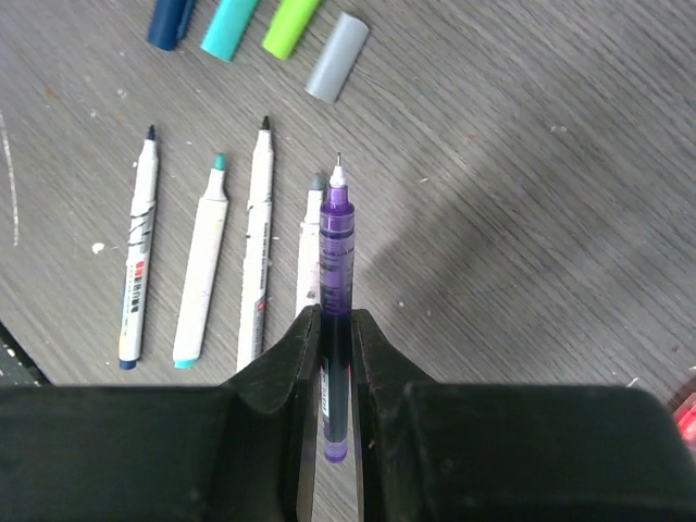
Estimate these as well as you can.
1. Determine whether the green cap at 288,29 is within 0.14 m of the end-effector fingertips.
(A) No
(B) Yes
(B)
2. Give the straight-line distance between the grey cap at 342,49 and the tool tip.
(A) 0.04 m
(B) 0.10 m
(B)
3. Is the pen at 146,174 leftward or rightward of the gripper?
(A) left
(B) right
(A)
